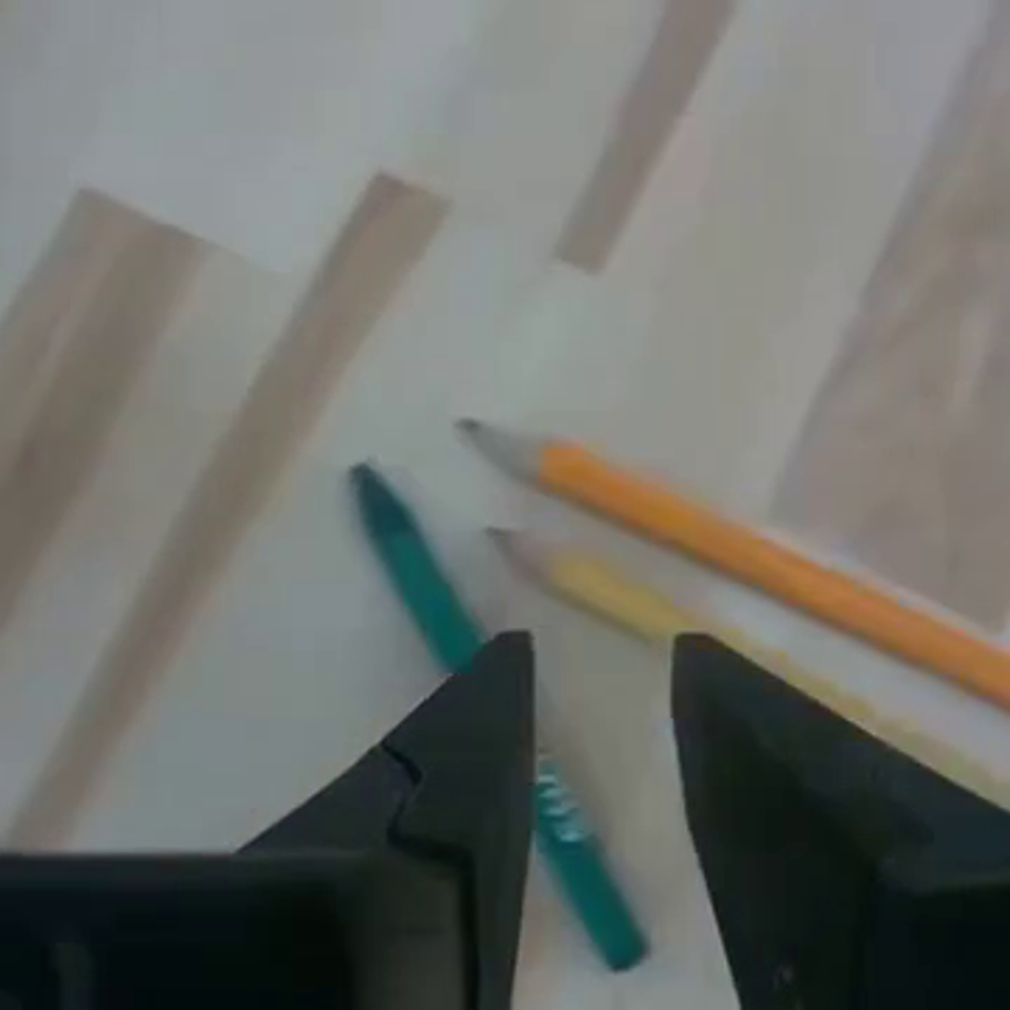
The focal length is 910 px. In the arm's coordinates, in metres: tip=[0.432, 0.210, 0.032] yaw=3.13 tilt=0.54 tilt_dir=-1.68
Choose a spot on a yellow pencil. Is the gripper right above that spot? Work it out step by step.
Yellow pencil: pixel (568, 573)
Where the gripper would land: (565, 668)
Offset right in the picture ≈ 0.001 m
Offset up in the picture ≈ 0.016 m
Picture right, in the arm's axes = (cos(yaw), sin(yaw)) = (cos(3.13), sin(3.13)) = (-1.000, 0.012)
Picture up, in the arm's axes = (-sin(yaw), cos(yaw)) = (-0.012, -1.000)
Move = offset right · picture right + offset up · picture up = 0.001 · (-1.000, 0.012) + 0.016 · (-0.012, -1.000) = (-0.001, -0.016) m
Goal = tip + move = (0.432, 0.210) + (-0.001, -0.016) = (0.431, 0.194) m
Distance to move = √((-0.001)² + (-0.016)²) = 0.016 m
Lined up (within 0.02 m)? 0.016 < 0.02, so yes
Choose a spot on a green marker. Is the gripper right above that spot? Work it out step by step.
Green marker: pixel (433, 601)
Where the gripper would land: (565, 668)
Offset right in the picture ≈ -0.022 m
Offset up in the picture ≈ 0.011 m
Picture right, in the arm's axes = (cos(yaw), sin(yaw)) = (cos(3.13), sin(3.13)) = (-1.000, 0.012)
Picture up, in the arm's axes = (-sin(yaw), cos(yaw)) = (-0.012, -1.000)
Move = offset right · picture right + offset up · picture up = -0.022 · (-1.000, 0.012) + 0.011 · (-0.012, -1.000) = (0.022, -0.011) m
Goal = tip + move = (0.432, 0.210) + (0.022, -0.011) = (0.454, 0.199) m
Distance to move = √(0.022² + (-0.011)²) = 0.025 m
Lined up (within 0.02 m)? 0.025 ≥ 0.02, so no
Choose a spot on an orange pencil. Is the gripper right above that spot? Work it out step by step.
Orange pencil: pixel (556, 464)
Where the gripper would land: (565, 668)
Offset right in the picture ≈ -0.001 m
Offset up in the picture ≈ 0.035 m
Picture right, in the arm's axes = (cos(yaw), sin(yaw)) = (cos(3.13), sin(3.13)) = (-1.000, 0.012)
Picture up, in the arm's axes = (-sin(yaw), cos(yaw)) = (-0.012, -1.000)
Move = offset right · picture right + offset up · picture up = -0.001 · (-1.000, 0.012) + 0.035 · (-0.012, -1.000) = (0.001, -0.035) m
Goal = tip + move = (0.432, 0.210) + (0.001, -0.035) = (0.433, 0.175) m
Distance to move = √(0.001² + (-0.035)²) = 0.035 m
Lined up (within 0.02 m)? 0.035 ≥ 0.02, so no
